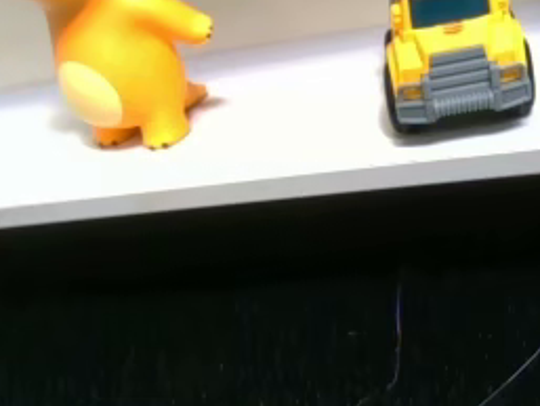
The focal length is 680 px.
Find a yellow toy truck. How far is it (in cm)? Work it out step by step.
Pixel: (457, 47)
Edge pixels: (388, 36), (513, 18)
Apparent size = sqrt((513 - 388)^2 + (36 - 18)^2) = 126 px
Actual size: about 5.2 cm
Depth = focal length * actual size / apparent size = 680 * 5.2 / 126 = 28.1 cm
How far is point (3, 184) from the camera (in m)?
0.371
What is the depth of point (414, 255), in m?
0.392
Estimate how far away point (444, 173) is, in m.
0.294
